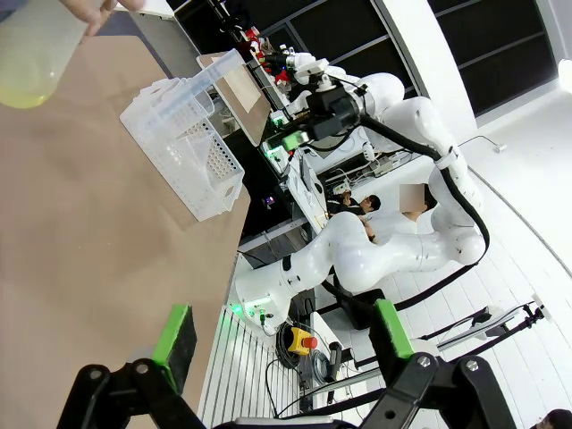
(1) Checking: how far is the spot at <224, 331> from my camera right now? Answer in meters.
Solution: Roughly 0.773 m.
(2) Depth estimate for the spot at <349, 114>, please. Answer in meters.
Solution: Maybe 0.578 m.
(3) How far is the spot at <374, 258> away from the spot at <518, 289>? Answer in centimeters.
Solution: About 235.1 cm, straight-line.
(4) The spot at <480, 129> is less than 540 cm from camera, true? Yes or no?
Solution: yes
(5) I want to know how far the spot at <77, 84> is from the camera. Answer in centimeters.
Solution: About 44.6 cm.
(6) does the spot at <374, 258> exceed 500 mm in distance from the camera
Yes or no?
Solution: yes
